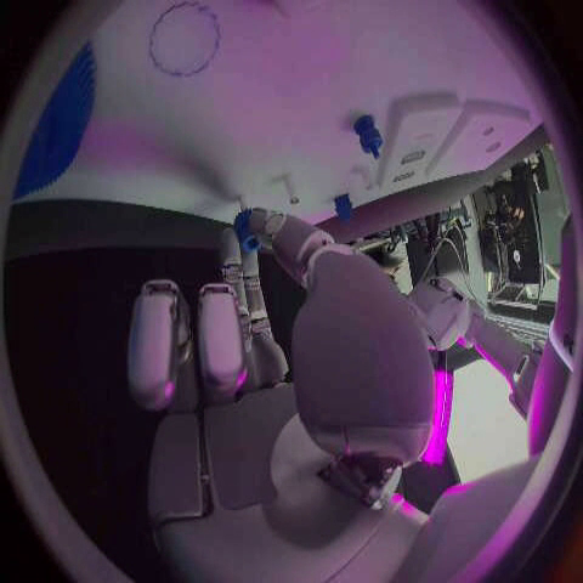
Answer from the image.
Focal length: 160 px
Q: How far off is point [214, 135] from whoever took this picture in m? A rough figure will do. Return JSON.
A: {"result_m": 0.06}
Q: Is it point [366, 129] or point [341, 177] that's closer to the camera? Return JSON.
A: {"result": "point [366, 129]"}
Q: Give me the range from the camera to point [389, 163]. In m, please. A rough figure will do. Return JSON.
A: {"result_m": 0.11}
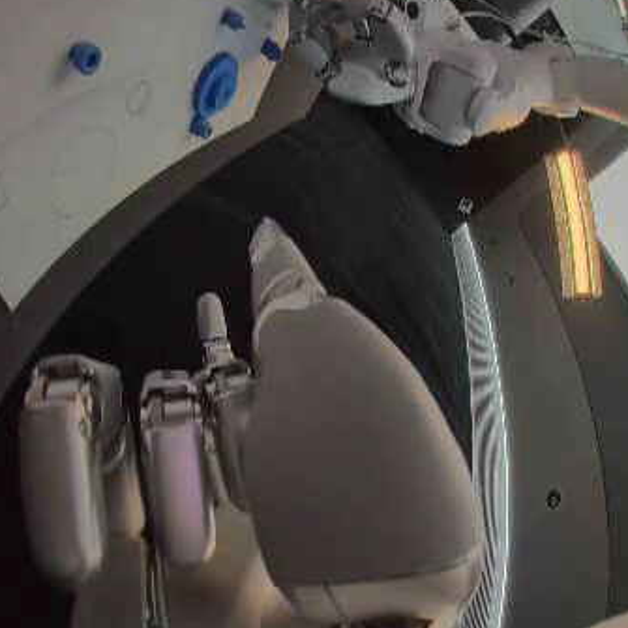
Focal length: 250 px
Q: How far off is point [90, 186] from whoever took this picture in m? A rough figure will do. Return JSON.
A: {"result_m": 0.14}
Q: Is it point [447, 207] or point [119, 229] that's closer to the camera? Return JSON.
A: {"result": "point [119, 229]"}
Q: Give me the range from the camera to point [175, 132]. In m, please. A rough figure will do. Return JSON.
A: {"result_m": 0.21}
